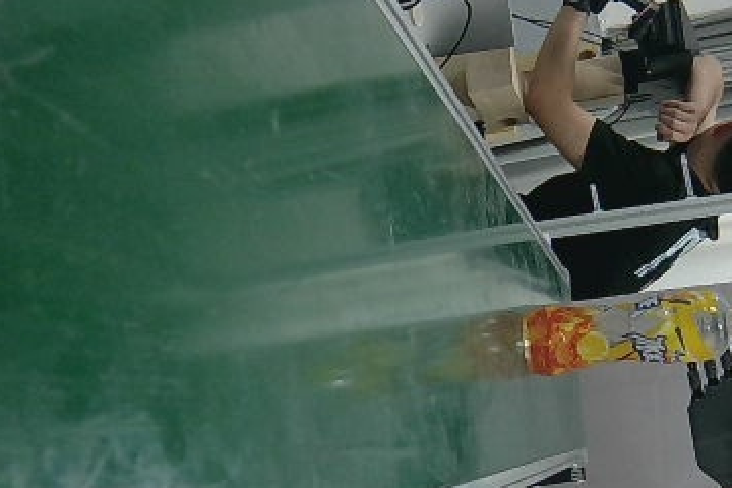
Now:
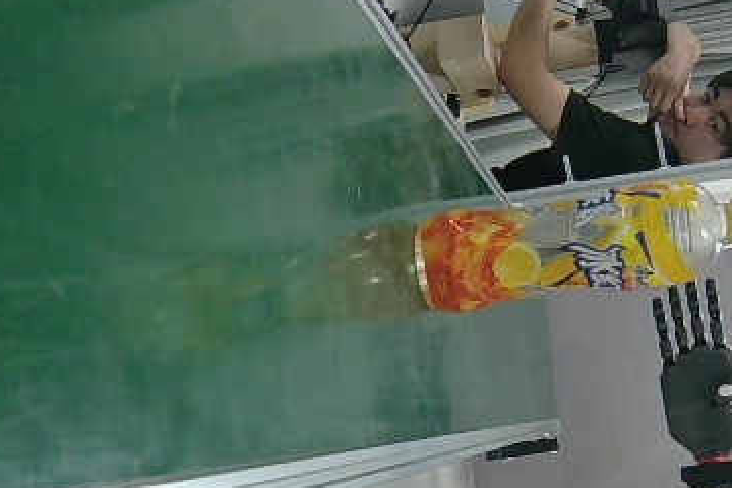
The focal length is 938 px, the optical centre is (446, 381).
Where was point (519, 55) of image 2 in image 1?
[546, 86]
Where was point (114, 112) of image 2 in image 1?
[209, 201]
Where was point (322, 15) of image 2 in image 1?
[379, 77]
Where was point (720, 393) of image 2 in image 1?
out of view
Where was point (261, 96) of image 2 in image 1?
[328, 165]
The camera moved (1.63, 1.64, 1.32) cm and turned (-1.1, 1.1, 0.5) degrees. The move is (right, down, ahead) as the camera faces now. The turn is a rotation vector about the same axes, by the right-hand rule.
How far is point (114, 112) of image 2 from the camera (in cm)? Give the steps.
In image 1: (209, 201)
Lens distortion: small
With the camera's turn undone = (209, 201) rotated by (1.1, -1.1, -0.5) degrees = (187, 183)
Parallax in x = 187 - 114 = 73 px
Pixels from centre = 187 - 446 = -259 px
Depth = (focal length * move right - pixels from centre * move ahead) / parallax = (938 * 1.63 - (-259) * 1.32) / 73 = (1528.94 - (-341.88)) / 73 = 1870.82 / 73 = 25.6 cm
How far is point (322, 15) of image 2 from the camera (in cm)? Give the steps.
In image 1: (379, 77)
Lens distortion: small
With the camera's turn undone = (379, 77) rotated by (1.1, -1.1, -0.5) degrees = (358, 57)
Parallax in y = 57 - 15 = 42 px
Pixels from centre = 57 - 381 = -324 px
Depth = (focal length * move down - pixels from centre * move ahead) / parallax = (938 * 1.64 - (-324) * 1.32) / 42 = (1538.32 - (-427.68)) / 42 = 1966 / 42 = 46.8 cm
